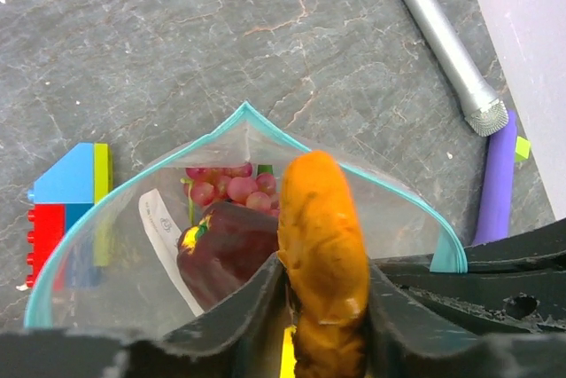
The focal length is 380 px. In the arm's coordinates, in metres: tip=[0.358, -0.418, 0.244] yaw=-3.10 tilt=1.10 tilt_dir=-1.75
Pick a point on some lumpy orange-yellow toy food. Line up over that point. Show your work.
Lumpy orange-yellow toy food: at (322, 256)
Where the gripper would land: (224, 274)
Offset right in the image ≈ -0.022 m (measured in the arm's xy plane; from this camera angle, the point appears right of the landing spot)
Offset up in the image ≈ -0.002 m
Image right, in the arm's axes = (cos(yaw), sin(yaw)) = (cos(-3.10), sin(-3.10)) = (-0.999, -0.042)
Image up, in the arm's axes = (-sin(yaw), cos(yaw)) = (0.042, -0.999)
Move = offset right × image right + offset up × image up = -0.022 × (-0.999, -0.042) + (-0.002) × (0.042, -0.999) = (0.022, 0.003) m
Goal = tip + move = (0.358, -0.418) + (0.022, 0.003) = (0.380, -0.415) m
Distance to move = √(0.022² + 0.003²) = 0.022 m
Lined up before the move (within 0.02 m)? 0.022 ≥ 0.02, so no
